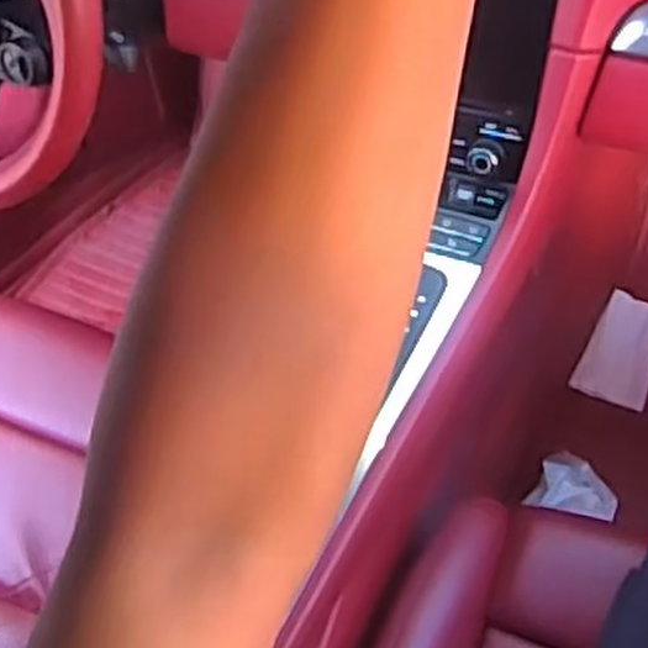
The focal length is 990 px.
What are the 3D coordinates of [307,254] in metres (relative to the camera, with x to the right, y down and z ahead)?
(-0.004, -0.017, 0.243)

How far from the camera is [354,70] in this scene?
8.99 inches

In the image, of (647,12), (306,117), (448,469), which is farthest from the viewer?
(448,469)

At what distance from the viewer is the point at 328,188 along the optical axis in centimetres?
23.7

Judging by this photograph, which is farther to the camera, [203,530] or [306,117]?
[203,530]

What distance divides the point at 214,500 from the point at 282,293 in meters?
0.061

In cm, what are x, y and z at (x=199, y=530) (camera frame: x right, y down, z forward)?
(-3.4, 5.6, 26.5)

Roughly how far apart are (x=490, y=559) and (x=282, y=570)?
0.480 metres

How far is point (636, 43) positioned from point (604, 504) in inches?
18.51

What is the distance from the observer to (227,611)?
0.870 feet

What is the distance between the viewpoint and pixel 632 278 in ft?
3.815

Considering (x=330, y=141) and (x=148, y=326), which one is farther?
(x=148, y=326)

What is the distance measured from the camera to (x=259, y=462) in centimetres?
26.5

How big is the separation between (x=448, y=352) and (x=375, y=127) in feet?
1.544

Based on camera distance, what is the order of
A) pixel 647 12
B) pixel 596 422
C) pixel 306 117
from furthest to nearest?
pixel 596 422 > pixel 647 12 > pixel 306 117

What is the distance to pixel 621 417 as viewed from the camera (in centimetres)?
105.6

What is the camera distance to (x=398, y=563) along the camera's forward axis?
2.455 ft

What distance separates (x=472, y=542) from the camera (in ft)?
2.401

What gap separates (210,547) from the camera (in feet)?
0.872

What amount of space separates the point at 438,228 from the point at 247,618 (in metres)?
0.495

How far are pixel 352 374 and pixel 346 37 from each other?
0.086m

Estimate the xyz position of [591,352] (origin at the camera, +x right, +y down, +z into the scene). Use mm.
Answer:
(304, 32, 1105)
